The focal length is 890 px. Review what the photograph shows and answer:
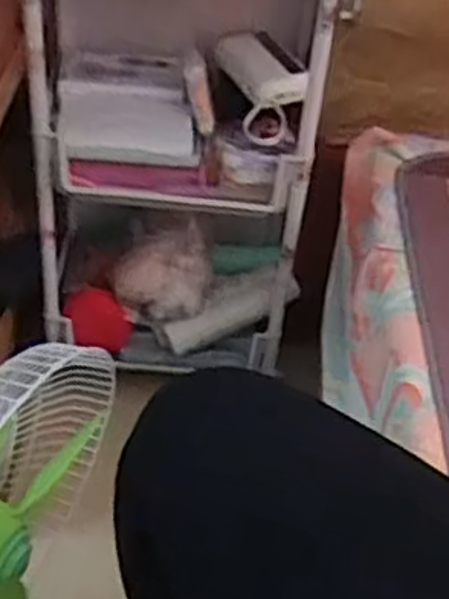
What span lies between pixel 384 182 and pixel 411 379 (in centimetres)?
28.4

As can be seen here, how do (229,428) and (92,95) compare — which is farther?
(92,95)

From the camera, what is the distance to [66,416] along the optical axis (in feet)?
2.414

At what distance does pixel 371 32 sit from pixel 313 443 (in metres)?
0.567

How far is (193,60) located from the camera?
3.224 feet

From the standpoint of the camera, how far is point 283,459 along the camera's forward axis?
503 millimetres

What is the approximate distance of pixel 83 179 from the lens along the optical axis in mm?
983

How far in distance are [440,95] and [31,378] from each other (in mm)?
659

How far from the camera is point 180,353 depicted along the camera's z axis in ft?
3.725

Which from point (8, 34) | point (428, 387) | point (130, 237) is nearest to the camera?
point (428, 387)

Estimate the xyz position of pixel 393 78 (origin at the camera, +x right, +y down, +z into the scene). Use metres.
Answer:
(0.188, -0.244, 1.038)

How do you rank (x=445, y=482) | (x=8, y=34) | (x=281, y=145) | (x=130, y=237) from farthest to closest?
(x=130, y=237) > (x=281, y=145) > (x=8, y=34) > (x=445, y=482)

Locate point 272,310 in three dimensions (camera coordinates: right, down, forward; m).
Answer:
(0.061, 0.016, 1.148)

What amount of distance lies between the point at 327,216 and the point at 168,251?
0.631 ft

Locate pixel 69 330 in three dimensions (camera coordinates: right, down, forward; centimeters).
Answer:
(-19.3, 4.0, 110.8)

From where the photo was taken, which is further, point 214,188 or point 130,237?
point 130,237

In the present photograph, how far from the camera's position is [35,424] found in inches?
29.02

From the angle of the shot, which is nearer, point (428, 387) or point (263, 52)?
point (428, 387)

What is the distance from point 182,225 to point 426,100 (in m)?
0.328

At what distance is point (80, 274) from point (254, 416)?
708 millimetres

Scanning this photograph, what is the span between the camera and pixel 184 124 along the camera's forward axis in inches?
38.58

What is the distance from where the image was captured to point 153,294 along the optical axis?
1.092 m

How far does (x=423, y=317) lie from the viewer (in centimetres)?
79.9
